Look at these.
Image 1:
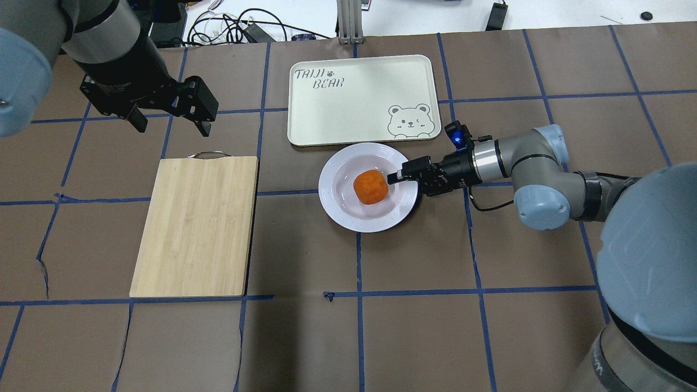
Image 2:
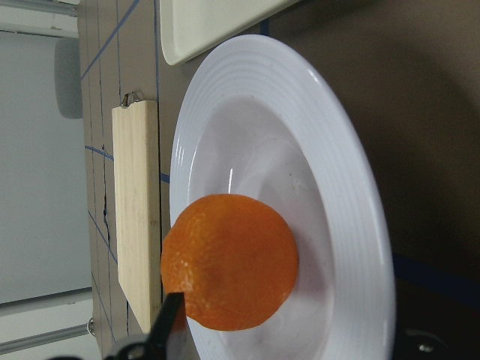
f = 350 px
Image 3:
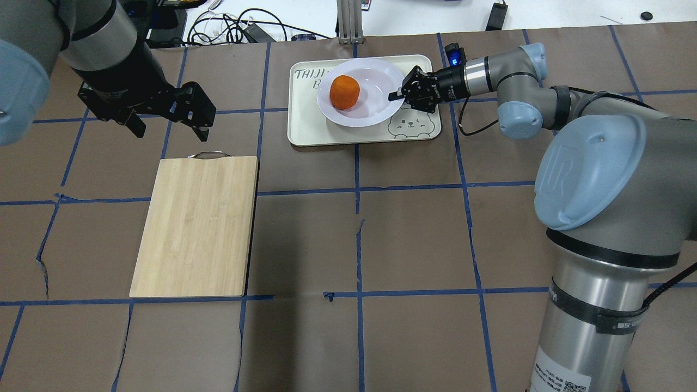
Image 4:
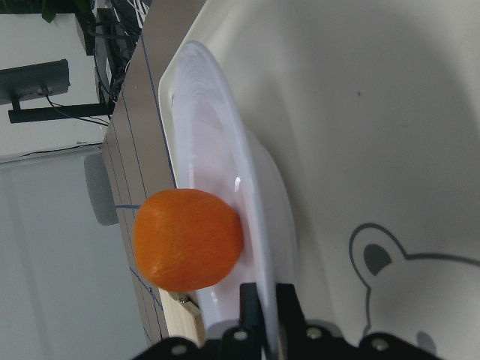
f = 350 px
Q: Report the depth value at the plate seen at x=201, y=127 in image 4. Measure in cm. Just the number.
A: 24.1
